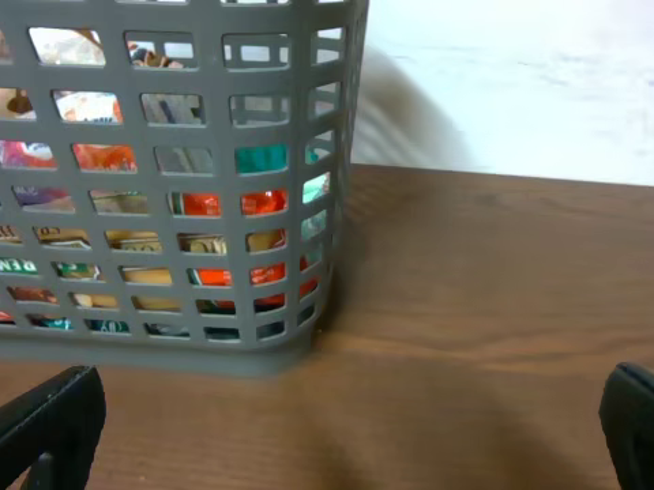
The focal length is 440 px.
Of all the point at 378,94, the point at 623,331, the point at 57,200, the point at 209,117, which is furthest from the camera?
the point at 378,94

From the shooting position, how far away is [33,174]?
0.203 metres

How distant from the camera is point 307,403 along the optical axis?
28.5cm

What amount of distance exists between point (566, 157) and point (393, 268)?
32.7 cm

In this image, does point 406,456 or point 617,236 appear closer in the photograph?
point 406,456

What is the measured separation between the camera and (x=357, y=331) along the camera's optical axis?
13.34 inches

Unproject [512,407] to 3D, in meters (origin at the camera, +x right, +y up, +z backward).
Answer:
(0.120, -0.105, -0.276)

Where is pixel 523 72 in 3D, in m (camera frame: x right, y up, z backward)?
(0.240, 0.210, -0.516)

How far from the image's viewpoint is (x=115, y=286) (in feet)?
0.801

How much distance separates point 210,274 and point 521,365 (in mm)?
222

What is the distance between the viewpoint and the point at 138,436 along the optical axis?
0.882ft

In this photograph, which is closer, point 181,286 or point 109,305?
point 181,286

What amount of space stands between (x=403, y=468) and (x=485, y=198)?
0.368 metres

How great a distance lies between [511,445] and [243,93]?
0.792 ft

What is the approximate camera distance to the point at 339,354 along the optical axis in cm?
31.9

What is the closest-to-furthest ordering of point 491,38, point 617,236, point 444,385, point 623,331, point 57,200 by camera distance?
point 57,200 → point 444,385 → point 623,331 → point 617,236 → point 491,38

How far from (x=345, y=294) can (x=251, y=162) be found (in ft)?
0.642

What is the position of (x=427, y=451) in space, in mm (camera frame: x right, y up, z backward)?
(59, -120, -253)

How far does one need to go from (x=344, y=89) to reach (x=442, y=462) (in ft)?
0.688

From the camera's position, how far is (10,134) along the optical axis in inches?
7.58

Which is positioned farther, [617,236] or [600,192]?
[600,192]

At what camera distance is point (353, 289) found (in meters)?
0.381

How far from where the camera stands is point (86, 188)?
0.674ft
